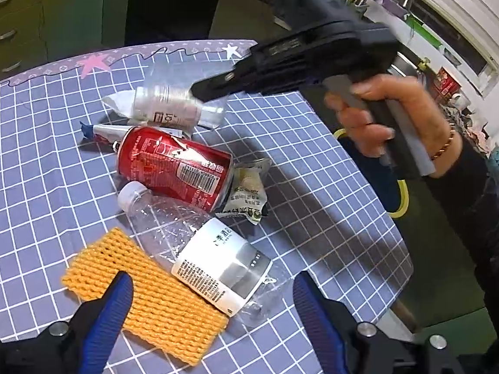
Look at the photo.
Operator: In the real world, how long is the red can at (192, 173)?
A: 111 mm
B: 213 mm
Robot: A
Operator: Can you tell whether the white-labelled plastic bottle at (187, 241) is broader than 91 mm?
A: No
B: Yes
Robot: A
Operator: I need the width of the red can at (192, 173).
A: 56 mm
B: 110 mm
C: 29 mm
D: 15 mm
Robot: A
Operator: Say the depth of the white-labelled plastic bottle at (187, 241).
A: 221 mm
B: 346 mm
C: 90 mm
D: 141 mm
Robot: A
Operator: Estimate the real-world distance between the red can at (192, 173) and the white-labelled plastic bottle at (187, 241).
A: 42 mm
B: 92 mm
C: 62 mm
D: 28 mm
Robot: C
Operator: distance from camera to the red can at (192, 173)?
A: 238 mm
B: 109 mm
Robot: A
